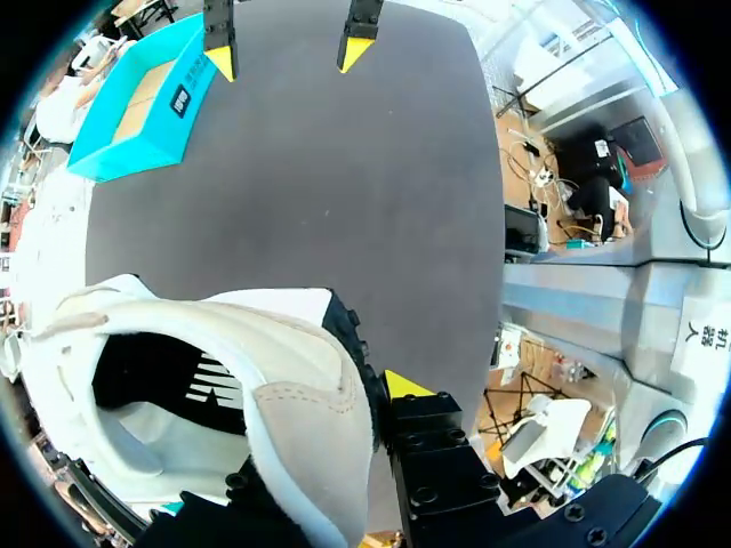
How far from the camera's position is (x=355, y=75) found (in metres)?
0.361

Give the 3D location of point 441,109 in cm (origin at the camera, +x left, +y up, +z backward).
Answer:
(-16.3, 35.6, -39.3)

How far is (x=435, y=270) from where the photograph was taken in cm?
40.9

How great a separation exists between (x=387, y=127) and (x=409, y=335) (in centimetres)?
37.9

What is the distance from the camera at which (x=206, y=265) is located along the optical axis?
0.344m

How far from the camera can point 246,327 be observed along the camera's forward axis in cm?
7.0

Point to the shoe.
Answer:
(262, 388)

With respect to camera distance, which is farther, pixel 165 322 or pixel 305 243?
pixel 305 243

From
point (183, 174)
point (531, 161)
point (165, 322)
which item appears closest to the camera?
point (165, 322)

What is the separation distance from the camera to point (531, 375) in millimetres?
1402

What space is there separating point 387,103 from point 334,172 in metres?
0.191

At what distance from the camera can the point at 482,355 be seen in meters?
0.438

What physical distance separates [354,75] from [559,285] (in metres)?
0.741

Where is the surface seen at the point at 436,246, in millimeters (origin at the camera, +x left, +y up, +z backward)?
(-128, 59, -406)

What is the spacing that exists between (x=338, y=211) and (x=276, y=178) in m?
0.119

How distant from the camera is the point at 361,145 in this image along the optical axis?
37.4 centimetres

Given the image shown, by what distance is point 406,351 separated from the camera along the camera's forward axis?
1.343 ft

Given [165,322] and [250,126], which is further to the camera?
[250,126]
